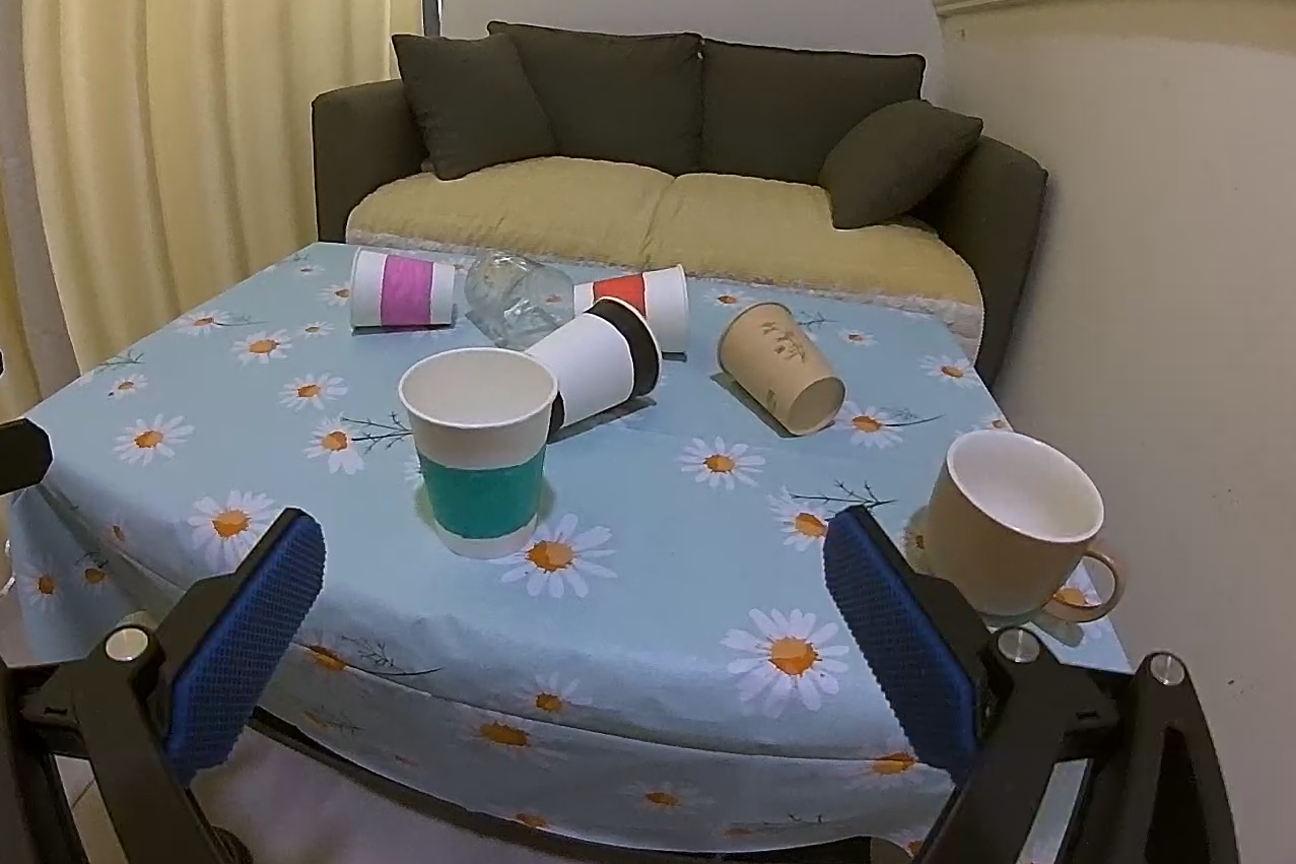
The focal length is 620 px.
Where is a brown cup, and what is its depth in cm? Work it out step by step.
Pixel: (765, 350)
Endpoints: (754, 397), (812, 340)
Apparent size = sqrt((812 - 754)**2 + (397 - 340)**2) = 81 px
Real size ~ 5.8 cm
Depth = focal length * real size / apparent size = 620 * 5.8 / 81 = 44.4 cm
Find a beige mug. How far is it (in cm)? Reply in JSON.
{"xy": [1019, 487], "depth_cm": 27.2}
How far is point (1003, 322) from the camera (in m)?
0.868
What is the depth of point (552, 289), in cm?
52.1
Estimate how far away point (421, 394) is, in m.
0.289
